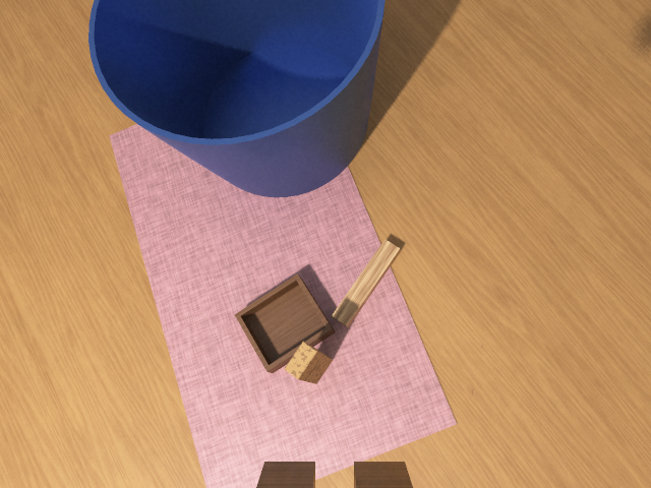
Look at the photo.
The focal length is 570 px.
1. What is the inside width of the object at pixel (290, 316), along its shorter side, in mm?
53 millimeters
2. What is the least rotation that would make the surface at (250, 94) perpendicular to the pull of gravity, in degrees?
0 degrees
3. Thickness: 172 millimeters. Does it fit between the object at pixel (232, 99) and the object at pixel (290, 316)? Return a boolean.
False
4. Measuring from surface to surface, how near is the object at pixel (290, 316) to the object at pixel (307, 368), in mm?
7 millimeters
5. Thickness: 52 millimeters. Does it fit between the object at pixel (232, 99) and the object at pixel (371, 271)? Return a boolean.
True
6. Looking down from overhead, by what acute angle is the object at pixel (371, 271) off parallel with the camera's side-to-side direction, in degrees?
54 degrees
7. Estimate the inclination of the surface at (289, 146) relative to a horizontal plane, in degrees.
82 degrees
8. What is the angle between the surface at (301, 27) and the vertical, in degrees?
9 degrees
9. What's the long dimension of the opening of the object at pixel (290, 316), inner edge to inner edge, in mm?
61 millimeters
